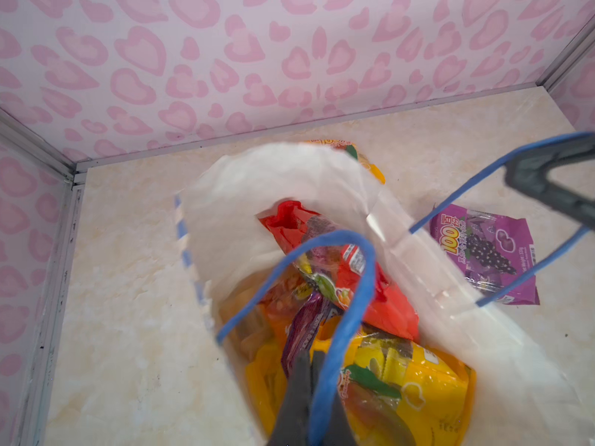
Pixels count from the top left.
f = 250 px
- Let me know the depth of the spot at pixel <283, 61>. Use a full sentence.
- The spot at pixel <283, 61> has a depth from the camera of 0.482 m.
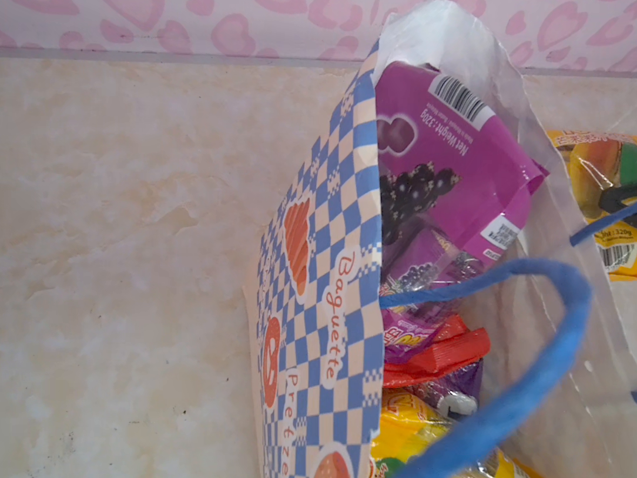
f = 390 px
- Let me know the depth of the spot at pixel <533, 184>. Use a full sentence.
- The spot at pixel <533, 184> has a depth from the camera of 0.216 m.
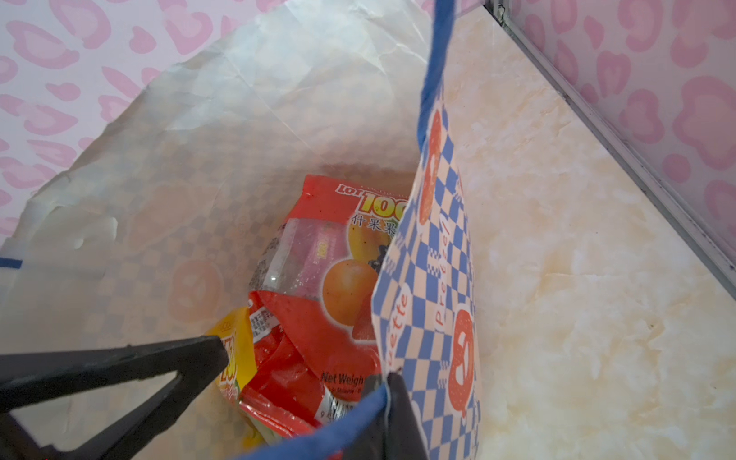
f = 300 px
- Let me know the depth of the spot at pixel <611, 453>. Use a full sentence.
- The spot at pixel <611, 453> has a depth from the camera of 0.254 m.
